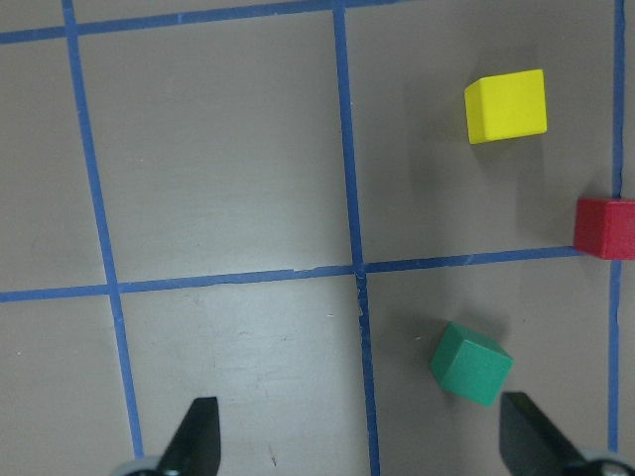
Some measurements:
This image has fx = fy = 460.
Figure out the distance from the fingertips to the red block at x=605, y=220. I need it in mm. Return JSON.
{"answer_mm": 323}
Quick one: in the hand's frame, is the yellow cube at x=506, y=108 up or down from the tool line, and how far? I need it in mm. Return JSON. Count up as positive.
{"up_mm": 138}
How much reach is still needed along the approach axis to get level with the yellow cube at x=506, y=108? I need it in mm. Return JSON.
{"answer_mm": 224}
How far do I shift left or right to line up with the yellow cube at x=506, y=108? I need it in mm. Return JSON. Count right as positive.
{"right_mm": 134}
